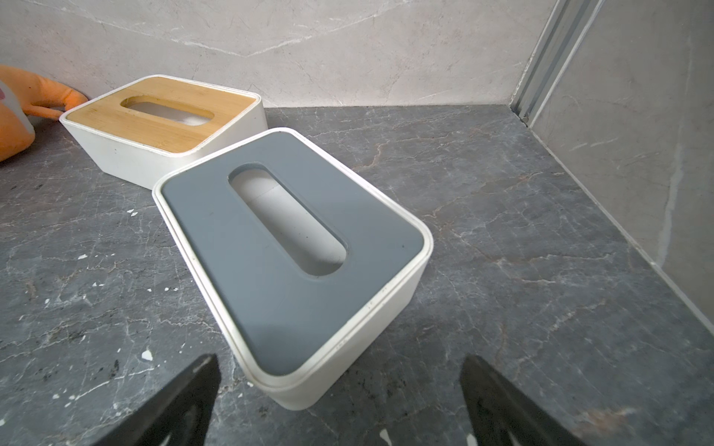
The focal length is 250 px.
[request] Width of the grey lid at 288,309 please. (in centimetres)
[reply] 11.4 centimetres, roughly.
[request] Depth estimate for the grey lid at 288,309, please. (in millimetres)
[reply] About 127 millimetres from the camera.
